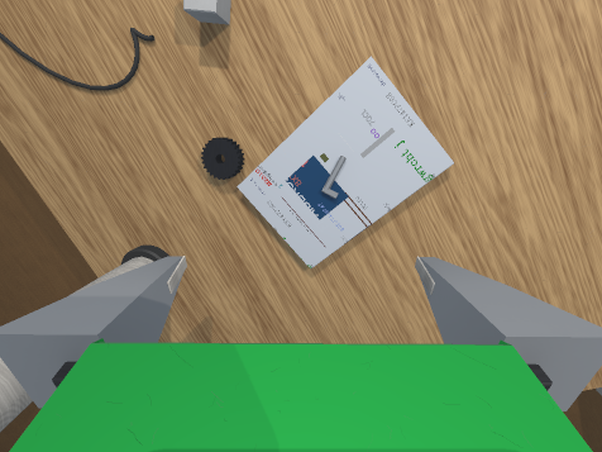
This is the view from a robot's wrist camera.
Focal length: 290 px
true distance the hex key seen at (x=333, y=177) to the spot at (x=502, y=120)	19.9 cm
the spot at (x=385, y=253) → the gear seen at (x=216, y=161) length	26.0 cm
estimated depth of the spot at (x=550, y=69)	31.1 cm
depth reading for the book seen at (x=366, y=176)	36.2 cm
camera depth of the gear seen at (x=216, y=161)	38.9 cm
nearest to cam (the spot at (x=472, y=115)|the spot at (x=73, y=229))	the spot at (x=472, y=115)
